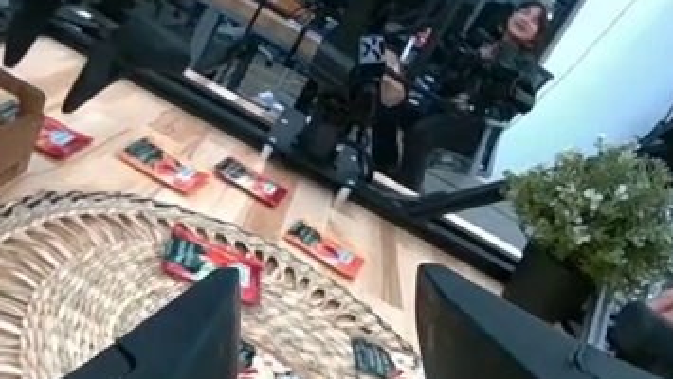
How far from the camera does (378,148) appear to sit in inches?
30.43

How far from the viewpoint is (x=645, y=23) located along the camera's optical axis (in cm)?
376.9

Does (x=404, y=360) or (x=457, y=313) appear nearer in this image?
(x=457, y=313)

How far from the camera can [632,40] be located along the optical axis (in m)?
3.794

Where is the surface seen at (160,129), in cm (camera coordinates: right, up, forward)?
(-19.0, 6.4, 64.5)

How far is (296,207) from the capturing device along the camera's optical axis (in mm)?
648

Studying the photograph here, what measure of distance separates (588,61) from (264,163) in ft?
11.796

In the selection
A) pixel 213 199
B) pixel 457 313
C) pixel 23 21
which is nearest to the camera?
pixel 457 313

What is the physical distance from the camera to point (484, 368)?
0.081 meters

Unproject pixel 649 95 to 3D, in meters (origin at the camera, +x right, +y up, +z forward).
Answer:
(1.844, 0.558, 3.830)

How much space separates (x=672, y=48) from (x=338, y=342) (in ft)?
12.966

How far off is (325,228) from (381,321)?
0.464 feet

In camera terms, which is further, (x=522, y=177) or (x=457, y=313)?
(x=522, y=177)

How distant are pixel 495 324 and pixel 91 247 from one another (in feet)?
1.204

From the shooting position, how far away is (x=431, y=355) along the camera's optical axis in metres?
0.098

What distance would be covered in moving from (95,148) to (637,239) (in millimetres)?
503

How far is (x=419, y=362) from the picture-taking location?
1.591ft

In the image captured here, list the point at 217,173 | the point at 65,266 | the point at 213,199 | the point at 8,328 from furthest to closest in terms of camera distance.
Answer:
the point at 217,173 > the point at 213,199 > the point at 65,266 > the point at 8,328

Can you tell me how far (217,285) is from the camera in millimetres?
95

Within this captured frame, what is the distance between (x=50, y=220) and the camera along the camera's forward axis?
0.398 meters

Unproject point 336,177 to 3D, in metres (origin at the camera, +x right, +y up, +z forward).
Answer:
(-0.002, 0.015, 0.740)

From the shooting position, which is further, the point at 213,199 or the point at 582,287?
the point at 582,287

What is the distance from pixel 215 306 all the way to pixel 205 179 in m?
0.519
